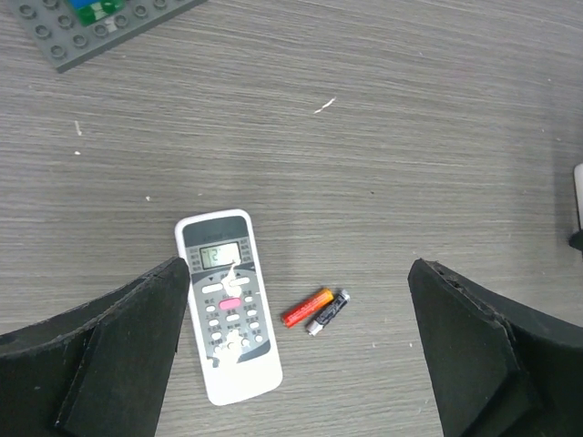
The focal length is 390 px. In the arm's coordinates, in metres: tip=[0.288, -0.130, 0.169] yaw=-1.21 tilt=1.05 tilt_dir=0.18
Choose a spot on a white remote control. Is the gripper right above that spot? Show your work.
White remote control: pixel (213, 236)
Where the gripper would land: (250, 272)
Gap right in the image ~ -0.027 m
Gap up in the image ~ 0.025 m
Image right, in the arm's axes = (cos(yaw), sin(yaw)) = (cos(-1.21), sin(-1.21)) = (0.353, -0.936)
Image up, in the arm's axes = (-sin(yaw), cos(yaw)) = (0.936, 0.353)
Move = gap right * image right + gap up * image up = -0.027 * (0.353, -0.936) + 0.025 * (0.936, 0.353) = (0.014, 0.034) m
Target = tip + move = (0.288, -0.130) + (0.014, 0.034) = (0.302, -0.096) m
Length of the move = sqrt(0.014**2 + 0.034**2) = 0.037 m
Lined up (within 0.02 m)? 0.037 >= 0.02, so no
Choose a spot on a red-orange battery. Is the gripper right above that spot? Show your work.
Red-orange battery: pixel (321, 299)
Where the gripper would land: (250, 272)
Gap right in the image ~ 0.056 m
Gap up in the image ~ -0.021 m
Image right, in the arm's axes = (cos(yaw), sin(yaw)) = (cos(-1.21), sin(-1.21)) = (0.353, -0.936)
Image up, in the arm's axes = (-sin(yaw), cos(yaw)) = (0.936, 0.353)
Move = gap right * image right + gap up * image up = 0.056 * (0.353, -0.936) + (-0.021) * (0.936, 0.353) = (0.000, -0.060) m
Target = tip + move = (0.288, -0.130) + (0.000, -0.060) = (0.288, -0.190) m
Length of the move = sqrt(0.000**2 + (-0.060)**2) = 0.060 m
Lined up (within 0.02 m)? 0.060 >= 0.02, so no
